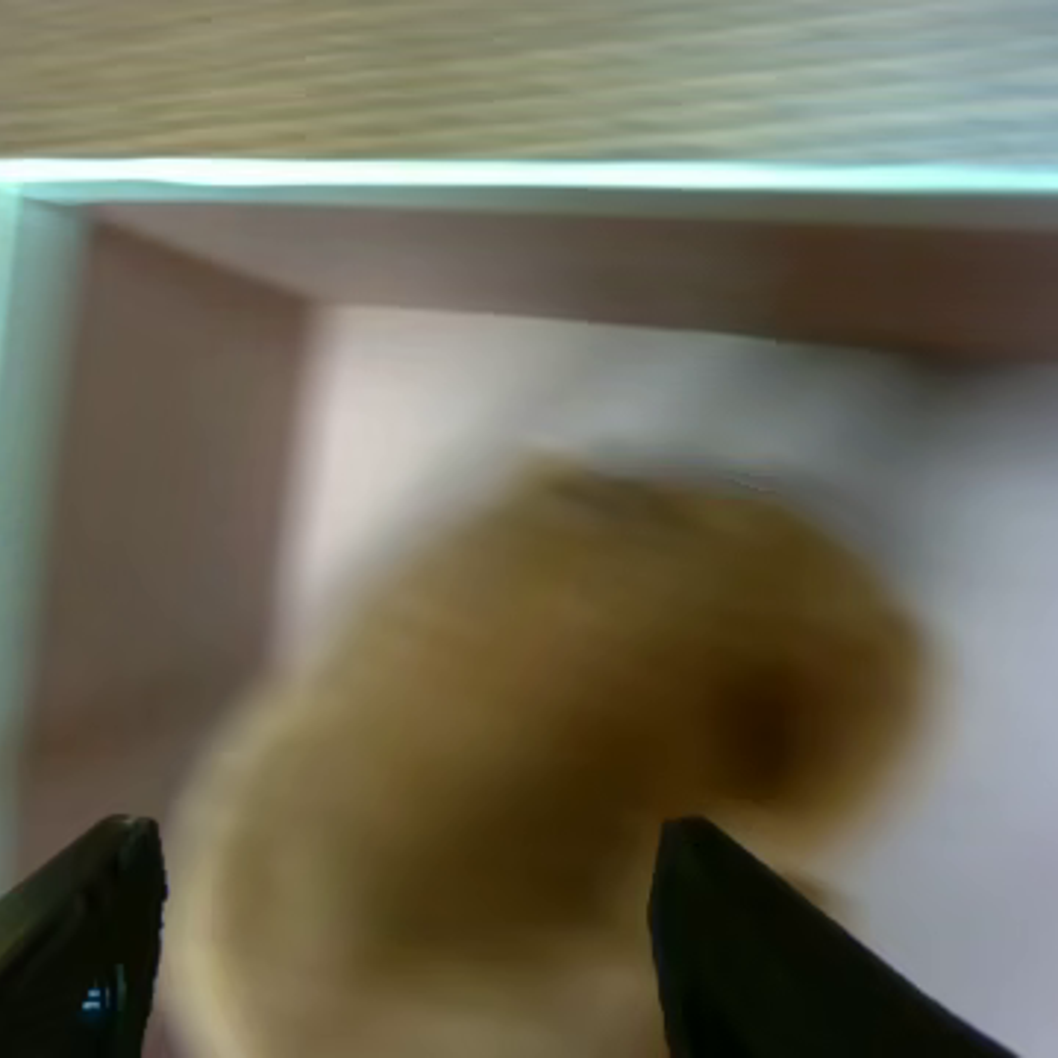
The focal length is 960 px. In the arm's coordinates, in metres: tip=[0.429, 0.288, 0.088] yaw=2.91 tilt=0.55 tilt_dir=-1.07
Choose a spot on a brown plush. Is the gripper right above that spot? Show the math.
Brown plush: pixel (630, 659)
Where the gripper would land: (578, 701)
Offset right in the image ≈ 0.009 m
Offset up in the image ≈ 0.008 m
Image right, in the arm's axes = (cos(yaw), sin(yaw)) = (cos(2.91), sin(2.91)) = (-0.973, 0.230)
Image up, in the arm's axes = (-sin(yaw), cos(yaw)) = (-0.230, -0.973)
Move = offset right × image right + offset up × image up = 0.009 × (-0.973, 0.230) + 0.008 × (-0.230, -0.973) = (-0.011, -0.006) m
Goal = tip + move = (0.429, 0.288) + (-0.011, -0.006) = (0.418, 0.282) m
Distance to move = √((-0.011)² + (-0.006)²) = 0.013 m
Lined up (within 0.02 m)? 0.013 < 0.02, so yes
